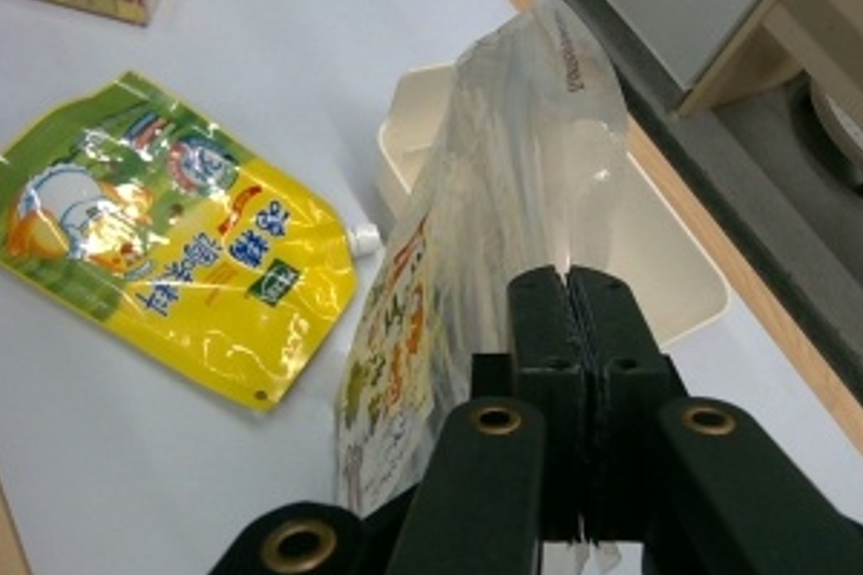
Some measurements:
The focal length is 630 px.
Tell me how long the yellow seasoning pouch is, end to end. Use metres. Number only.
0.201

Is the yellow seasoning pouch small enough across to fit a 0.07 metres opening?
no

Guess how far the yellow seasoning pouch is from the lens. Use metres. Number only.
0.359

